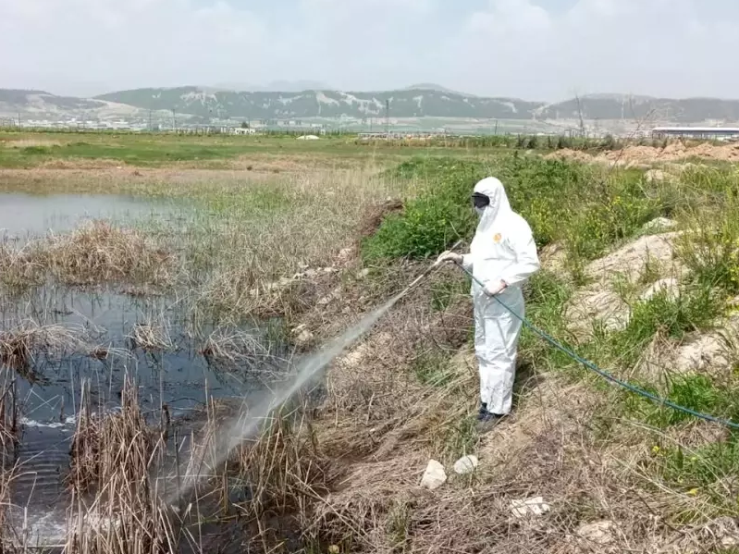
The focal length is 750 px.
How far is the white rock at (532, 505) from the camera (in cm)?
538.5
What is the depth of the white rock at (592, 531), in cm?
495.7
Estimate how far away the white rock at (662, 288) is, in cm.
756.2
